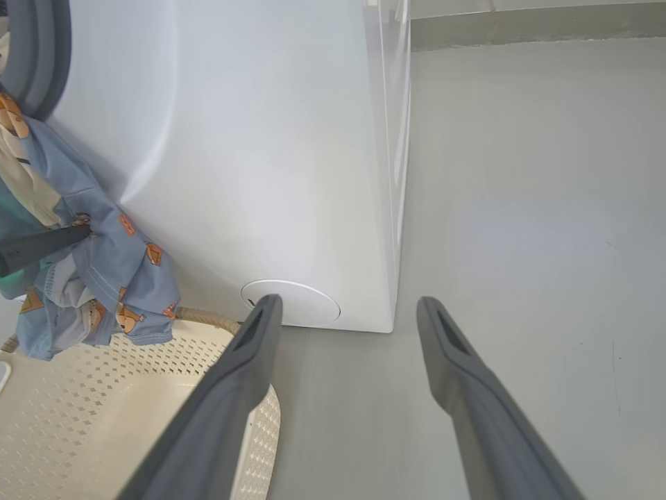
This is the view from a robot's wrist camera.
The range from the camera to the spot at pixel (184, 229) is 0.270 metres.
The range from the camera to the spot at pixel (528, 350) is 0.349 metres.
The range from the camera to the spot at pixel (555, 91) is 0.603 metres.
